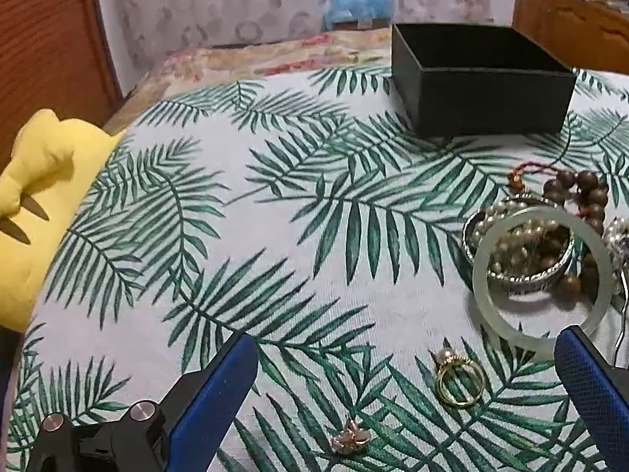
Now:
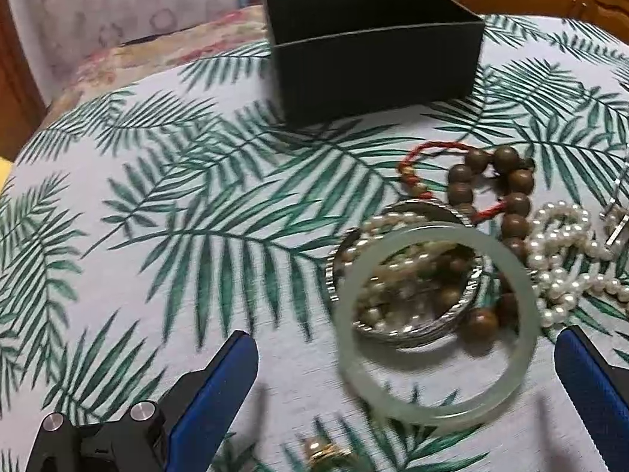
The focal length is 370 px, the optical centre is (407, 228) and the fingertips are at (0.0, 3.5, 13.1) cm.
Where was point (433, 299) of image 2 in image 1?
[536, 265]
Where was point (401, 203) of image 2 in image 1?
[517, 197]
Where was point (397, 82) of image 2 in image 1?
[507, 114]
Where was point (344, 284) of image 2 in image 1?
[482, 241]
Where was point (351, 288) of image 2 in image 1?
[487, 245]
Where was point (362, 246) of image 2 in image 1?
[490, 221]
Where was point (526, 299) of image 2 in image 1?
[605, 273]
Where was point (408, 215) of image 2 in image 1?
[522, 204]
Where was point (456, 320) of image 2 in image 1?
[554, 278]
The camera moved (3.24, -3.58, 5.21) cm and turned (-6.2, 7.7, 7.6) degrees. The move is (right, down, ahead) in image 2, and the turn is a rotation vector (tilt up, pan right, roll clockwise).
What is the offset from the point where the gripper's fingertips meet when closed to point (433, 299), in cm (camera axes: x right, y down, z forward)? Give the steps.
Match in image 1: (536, 265)
Lens distortion: small
With the camera's turn undone = (536, 265) rotated by (6.2, -7.7, -7.6) degrees = (483, 211)
Shift in y = 211 − 299 = -88 px
Pixels from centre = 211 − 228 = -17 px
Depth = (focal length × move down − pixels from centre × move ahead) ÷ shift = (370 × (-3.58) − (-17) × 5.21) ÷ (-88) = (-1324.6 − (-88.57)) ÷ (-88) = -1236.03 ÷ (-88) = 14.0 cm
Right of the camera = (x − centre x) × depth ÷ focal length = (433 − 407) × 14.0 ÷ 370 = 1.0 cm
Down from the camera = (y − centre y) × depth ÷ focal length = (299 − 228) × 14.0 ÷ 370 = 2.7 cm
From the fingertips = (right, down, depth) − fingertips = (1.0, 2.7, 14.0) − (0.0, 3.5, 13.1) = (1.0, -0.8, 0.9) cm
Would the fingertips close on that exact spot? maybe
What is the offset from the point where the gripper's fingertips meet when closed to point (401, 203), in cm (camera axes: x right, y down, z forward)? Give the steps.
Match in image 1: (517, 197)
Lens distortion: too large to triangulate
Depth ≈ 15.2 cm
Right of the camera = (x − centre x) × depth ÷ focal length = (401 − 407) × 15.2 ÷ 370 = -0.2 cm
Down from the camera = (y − centre y) × depth ÷ focal length = (203 − 228) × 15.2 ÷ 370 = -1.0 cm
From the fingertips = (right, down, depth) − fingertips = (-0.2, -1.0, 15.2) − (0.0, 3.5, 13.1) = (-0.2, -4.5, 2.1) cm
Would the fingertips close on that exact spot? no
